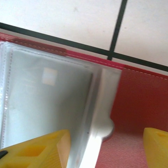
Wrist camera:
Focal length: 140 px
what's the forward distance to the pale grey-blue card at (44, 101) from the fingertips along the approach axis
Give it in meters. 0.012
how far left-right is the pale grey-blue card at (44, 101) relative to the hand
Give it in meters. left: 0.043
